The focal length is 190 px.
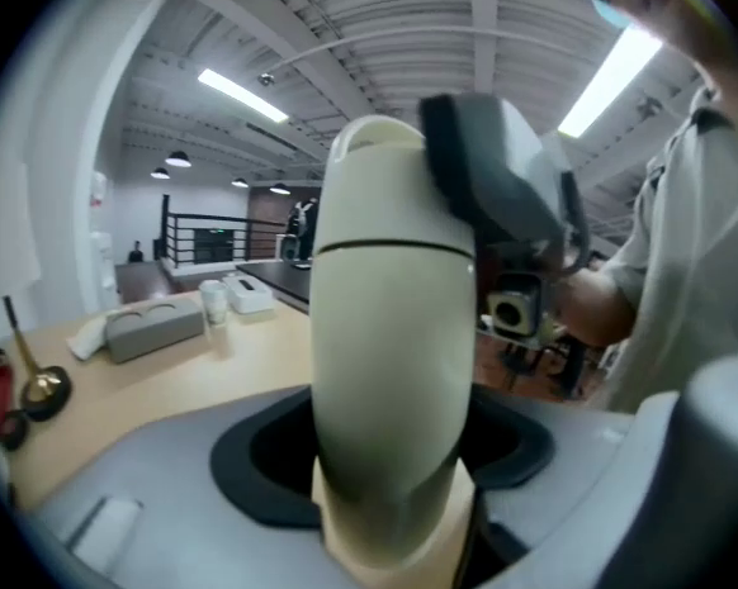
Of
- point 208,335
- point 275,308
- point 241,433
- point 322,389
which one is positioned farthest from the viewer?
point 275,308

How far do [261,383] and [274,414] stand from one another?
33.7 centimetres

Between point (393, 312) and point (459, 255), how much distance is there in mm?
36

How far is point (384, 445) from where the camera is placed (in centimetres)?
6.8

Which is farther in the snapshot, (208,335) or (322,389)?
(208,335)

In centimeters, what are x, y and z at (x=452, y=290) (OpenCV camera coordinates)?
(3.2, -0.1, 6.9)

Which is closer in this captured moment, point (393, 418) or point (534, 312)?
point (393, 418)

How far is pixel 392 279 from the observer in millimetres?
65

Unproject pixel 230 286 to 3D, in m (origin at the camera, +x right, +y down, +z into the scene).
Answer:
(-0.473, -0.025, 0.576)

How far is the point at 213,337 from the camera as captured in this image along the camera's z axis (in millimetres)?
407

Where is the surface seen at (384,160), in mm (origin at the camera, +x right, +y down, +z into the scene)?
(6, -54, 67)

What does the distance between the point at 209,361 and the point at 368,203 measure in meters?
0.469

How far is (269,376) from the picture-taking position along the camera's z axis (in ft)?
1.151

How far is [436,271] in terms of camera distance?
6.7 cm

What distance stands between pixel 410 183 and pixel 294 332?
0.539 meters

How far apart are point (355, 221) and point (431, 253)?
0.031m

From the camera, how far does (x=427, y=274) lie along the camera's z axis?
66mm

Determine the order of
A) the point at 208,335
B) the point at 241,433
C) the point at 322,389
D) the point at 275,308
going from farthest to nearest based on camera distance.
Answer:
the point at 275,308 > the point at 208,335 > the point at 322,389 > the point at 241,433

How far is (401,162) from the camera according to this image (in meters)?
0.065

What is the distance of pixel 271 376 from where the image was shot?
13.93 inches

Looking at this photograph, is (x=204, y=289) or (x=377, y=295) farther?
(x=204, y=289)

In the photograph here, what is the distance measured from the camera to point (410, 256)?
0.065 meters
